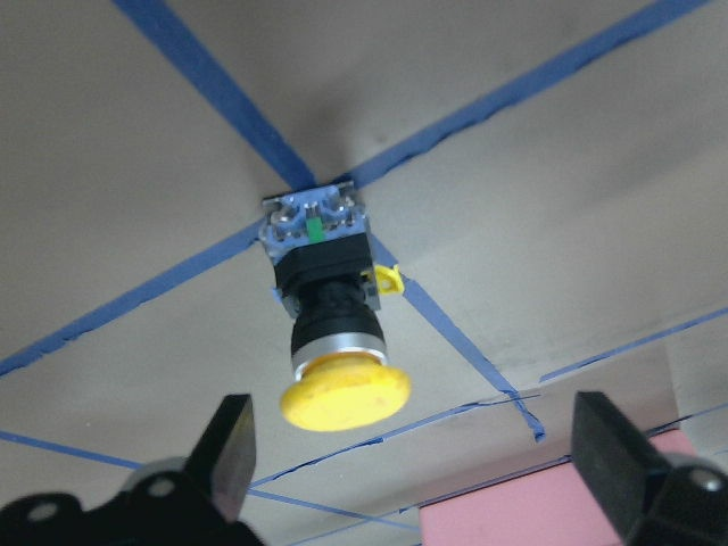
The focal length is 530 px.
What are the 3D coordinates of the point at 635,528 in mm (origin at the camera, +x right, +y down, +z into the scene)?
(41, 40, 83)

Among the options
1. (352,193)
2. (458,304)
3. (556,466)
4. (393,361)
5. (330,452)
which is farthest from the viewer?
(556,466)

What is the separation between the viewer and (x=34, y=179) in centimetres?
16.4

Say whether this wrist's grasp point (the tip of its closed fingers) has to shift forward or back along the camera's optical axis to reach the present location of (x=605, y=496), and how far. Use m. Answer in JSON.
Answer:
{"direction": "back", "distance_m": 0.037}

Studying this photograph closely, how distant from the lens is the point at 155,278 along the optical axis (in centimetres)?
21.2

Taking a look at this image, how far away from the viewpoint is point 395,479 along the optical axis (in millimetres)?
502

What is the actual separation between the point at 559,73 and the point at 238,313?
0.163 meters

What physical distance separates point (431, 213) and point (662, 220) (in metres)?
0.112

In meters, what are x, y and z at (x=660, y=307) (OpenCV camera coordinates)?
(0.168, 0.021, 0.311)

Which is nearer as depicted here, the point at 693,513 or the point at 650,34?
the point at 693,513

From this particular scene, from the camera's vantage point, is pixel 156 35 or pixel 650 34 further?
pixel 650 34

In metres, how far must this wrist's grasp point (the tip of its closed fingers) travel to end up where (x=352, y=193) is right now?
0.076

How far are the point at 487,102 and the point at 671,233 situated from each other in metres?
0.135

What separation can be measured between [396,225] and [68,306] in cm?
13.8

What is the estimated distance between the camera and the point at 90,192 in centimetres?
17.3

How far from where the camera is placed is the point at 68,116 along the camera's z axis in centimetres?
14.9

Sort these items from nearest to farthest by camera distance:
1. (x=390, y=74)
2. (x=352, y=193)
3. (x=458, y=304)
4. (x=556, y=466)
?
(x=390, y=74) → (x=352, y=193) → (x=458, y=304) → (x=556, y=466)

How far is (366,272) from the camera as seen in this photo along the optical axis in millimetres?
172

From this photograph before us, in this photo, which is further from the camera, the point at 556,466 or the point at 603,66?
the point at 556,466

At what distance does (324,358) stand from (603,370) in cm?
29.2

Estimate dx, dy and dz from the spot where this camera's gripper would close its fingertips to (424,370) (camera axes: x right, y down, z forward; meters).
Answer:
(0.020, 0.022, 0.165)

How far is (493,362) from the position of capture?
0.332 metres

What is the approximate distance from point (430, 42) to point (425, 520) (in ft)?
1.866

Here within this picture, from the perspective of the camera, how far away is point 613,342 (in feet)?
1.114

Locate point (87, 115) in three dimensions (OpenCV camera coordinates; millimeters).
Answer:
(-81, -44, 150)

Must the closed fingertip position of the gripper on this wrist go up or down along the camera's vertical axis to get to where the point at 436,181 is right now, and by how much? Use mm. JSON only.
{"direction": "up", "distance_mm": 72}

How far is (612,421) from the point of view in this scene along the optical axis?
12.2 cm
